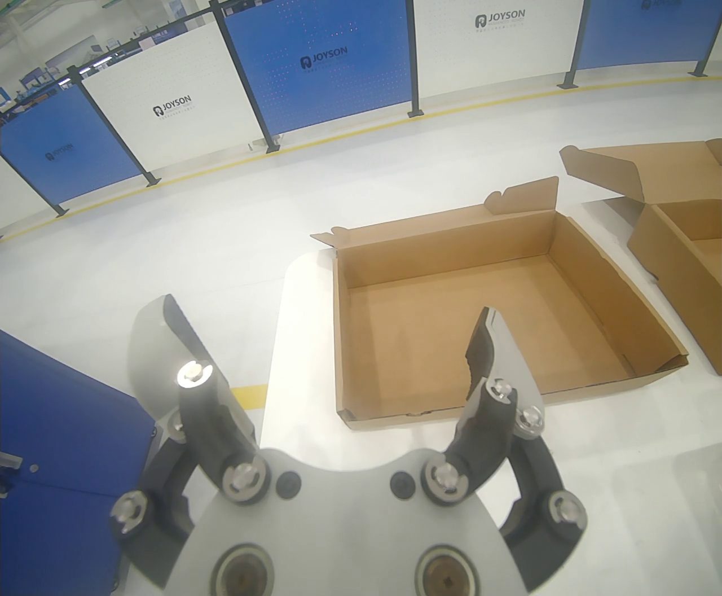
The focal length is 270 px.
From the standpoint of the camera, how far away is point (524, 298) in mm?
351

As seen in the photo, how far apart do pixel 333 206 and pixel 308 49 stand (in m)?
1.521

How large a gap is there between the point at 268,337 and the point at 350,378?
1.131 meters

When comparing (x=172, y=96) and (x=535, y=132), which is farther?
(x=172, y=96)

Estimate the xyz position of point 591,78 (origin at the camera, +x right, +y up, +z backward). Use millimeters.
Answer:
(2529, 2282, -2514)

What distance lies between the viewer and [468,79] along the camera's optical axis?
248.1 centimetres

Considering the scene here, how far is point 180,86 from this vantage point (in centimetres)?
234.0

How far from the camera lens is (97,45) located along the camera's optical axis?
2080 millimetres

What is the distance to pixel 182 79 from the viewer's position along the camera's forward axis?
2298 mm

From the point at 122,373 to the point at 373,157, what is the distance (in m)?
2.311

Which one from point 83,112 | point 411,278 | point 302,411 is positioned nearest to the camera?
point 302,411

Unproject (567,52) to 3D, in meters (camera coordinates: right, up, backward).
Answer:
(2.047, 2.294, -2.256)

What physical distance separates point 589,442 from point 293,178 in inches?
98.84

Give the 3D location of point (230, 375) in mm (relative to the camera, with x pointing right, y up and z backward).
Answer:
(-557, -365, -1260)

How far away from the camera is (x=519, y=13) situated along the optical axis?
6.652 ft

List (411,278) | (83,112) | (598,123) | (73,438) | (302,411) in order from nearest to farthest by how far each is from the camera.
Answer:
1. (302,411)
2. (411,278)
3. (73,438)
4. (598,123)
5. (83,112)

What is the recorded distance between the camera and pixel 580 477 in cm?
22.7

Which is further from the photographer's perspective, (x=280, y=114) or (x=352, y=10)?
(x=280, y=114)

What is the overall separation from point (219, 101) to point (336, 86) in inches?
44.36

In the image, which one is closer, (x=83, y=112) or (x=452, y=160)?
(x=452, y=160)

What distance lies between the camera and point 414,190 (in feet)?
6.045

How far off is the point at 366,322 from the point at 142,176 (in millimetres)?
3898

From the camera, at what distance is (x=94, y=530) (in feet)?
2.595
